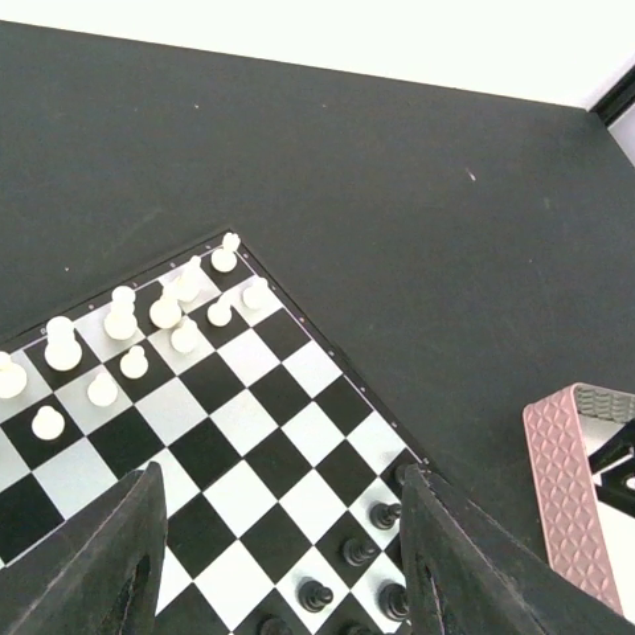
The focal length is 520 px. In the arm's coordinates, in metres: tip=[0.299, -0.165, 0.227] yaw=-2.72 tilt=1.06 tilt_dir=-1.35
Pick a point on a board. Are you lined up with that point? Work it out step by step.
Board: pixel (275, 446)
Spot straight below the gripper: (147, 597)
Offset right in the picture ~ 0.063 m
Offset up in the picture ~ 0.084 m
Picture right, in the arm's axes = (cos(yaw), sin(yaw)) = (cos(-2.72), sin(-2.72)) = (-0.912, -0.409)
Picture up, in the arm's axes = (-sin(yaw), cos(yaw)) = (0.409, -0.912)
Move = offset right * picture right + offset up * picture up = 0.063 * (-0.912, -0.409) + 0.084 * (0.409, -0.912) = (-0.023, -0.102) m
Goal = tip + move = (0.299, -0.165) + (-0.023, -0.102) = (0.276, -0.267) m
Length of the move = sqrt((-0.023)**2 + (-0.102)**2) = 0.105 m
Lined up (within 0.02 m)? 0.105 >= 0.02, so no
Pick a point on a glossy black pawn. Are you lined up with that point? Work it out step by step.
Glossy black pawn: pixel (314, 595)
Spot straight below the gripper: (147, 597)
Offset right in the picture ~ 0.083 m
Offset up in the picture ~ 0.002 m
Picture right, in the arm's axes = (cos(yaw), sin(yaw)) = (cos(-2.72), sin(-2.72)) = (-0.912, -0.409)
Picture up, in the arm's axes = (-sin(yaw), cos(yaw)) = (0.409, -0.912)
Move = offset right * picture right + offset up * picture up = 0.083 * (-0.912, -0.409) + 0.002 * (0.409, -0.912) = (-0.075, -0.036) m
Goal = tip + move = (0.299, -0.165) + (-0.075, -0.036) = (0.224, -0.201) m
Length of the move = sqrt((-0.075)**2 + (-0.036)**2) = 0.083 m
Lined up (within 0.02 m)? 0.083 >= 0.02, so no
